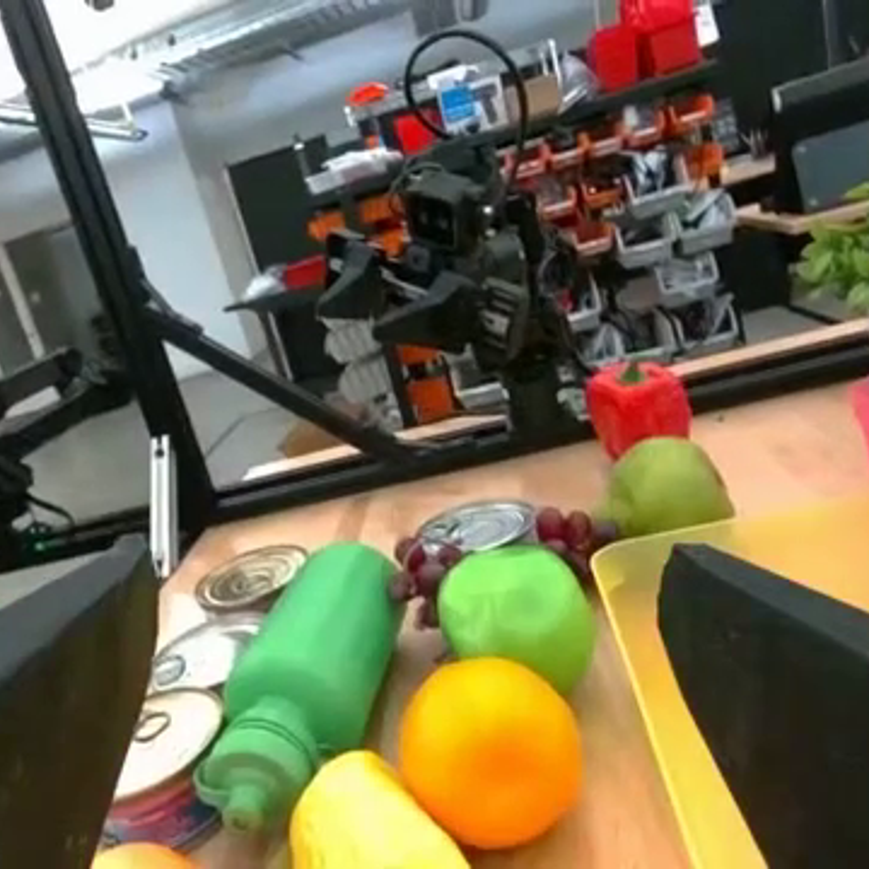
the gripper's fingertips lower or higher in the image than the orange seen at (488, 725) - Higher.
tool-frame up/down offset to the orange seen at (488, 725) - Down 15.5cm.
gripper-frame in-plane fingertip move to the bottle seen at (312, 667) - Left 2.0cm; down 17.9cm.
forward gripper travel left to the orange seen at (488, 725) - 14.8cm.
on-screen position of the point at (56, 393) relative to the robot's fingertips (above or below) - Above.
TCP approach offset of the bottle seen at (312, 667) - 21.6cm.
